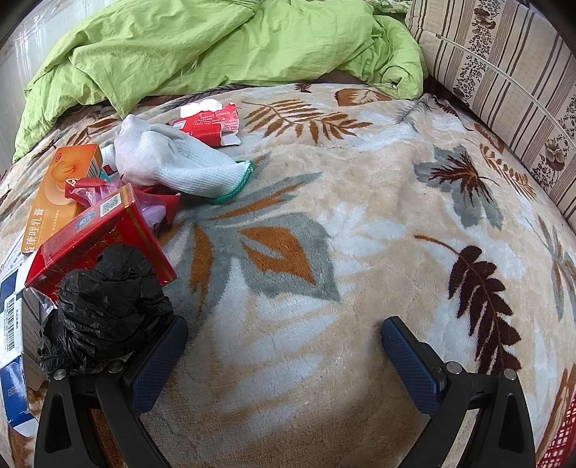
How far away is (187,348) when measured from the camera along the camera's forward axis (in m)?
0.093

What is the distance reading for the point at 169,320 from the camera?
0.291 ft

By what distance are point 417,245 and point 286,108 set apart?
0.794 ft

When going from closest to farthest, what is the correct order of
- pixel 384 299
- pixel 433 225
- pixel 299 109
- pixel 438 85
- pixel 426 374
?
pixel 426 374, pixel 384 299, pixel 433 225, pixel 299 109, pixel 438 85

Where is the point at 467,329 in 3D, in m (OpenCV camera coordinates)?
(0.103, 0.052, 0.095)

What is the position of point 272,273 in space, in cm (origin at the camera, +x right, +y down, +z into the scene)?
(-0.8, 2.1, 12.2)

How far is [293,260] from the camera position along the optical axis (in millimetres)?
128

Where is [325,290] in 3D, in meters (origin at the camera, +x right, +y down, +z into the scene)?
(0.019, 0.029, 0.115)

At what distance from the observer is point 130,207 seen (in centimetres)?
8.2

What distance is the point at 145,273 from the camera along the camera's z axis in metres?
0.081

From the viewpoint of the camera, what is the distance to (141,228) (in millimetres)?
90

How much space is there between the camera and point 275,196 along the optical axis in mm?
162

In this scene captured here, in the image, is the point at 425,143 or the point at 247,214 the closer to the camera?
the point at 247,214

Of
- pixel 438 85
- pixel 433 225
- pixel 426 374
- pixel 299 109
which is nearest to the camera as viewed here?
pixel 426 374

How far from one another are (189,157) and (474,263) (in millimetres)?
208

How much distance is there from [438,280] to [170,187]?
0.171m

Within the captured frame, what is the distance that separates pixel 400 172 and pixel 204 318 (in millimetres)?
193

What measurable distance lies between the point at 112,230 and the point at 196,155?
8.0 centimetres

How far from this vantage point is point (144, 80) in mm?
278

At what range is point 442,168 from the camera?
205mm

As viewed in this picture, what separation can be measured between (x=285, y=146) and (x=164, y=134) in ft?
0.362

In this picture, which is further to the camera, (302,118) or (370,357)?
(302,118)

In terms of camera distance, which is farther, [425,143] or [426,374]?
[425,143]
